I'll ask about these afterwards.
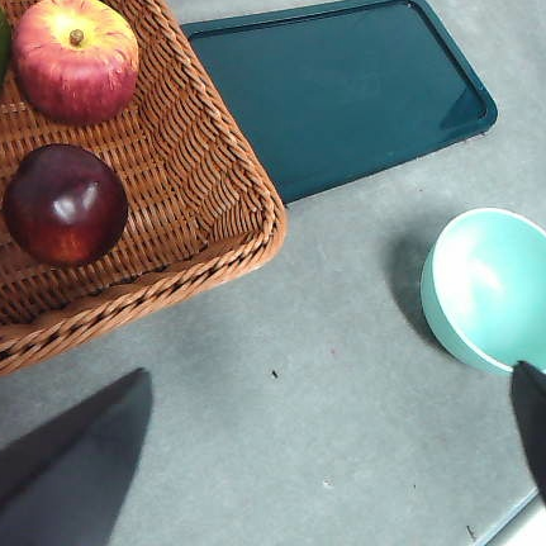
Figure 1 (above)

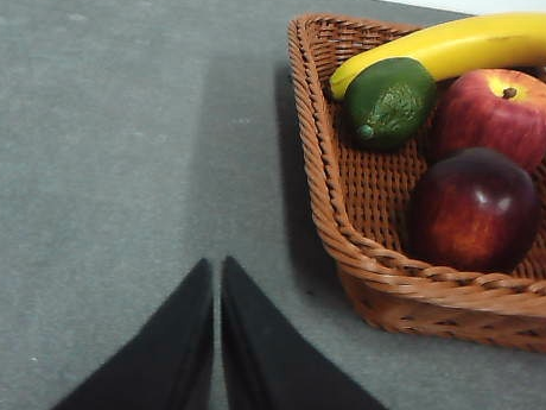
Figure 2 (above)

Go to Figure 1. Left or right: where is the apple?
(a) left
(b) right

a

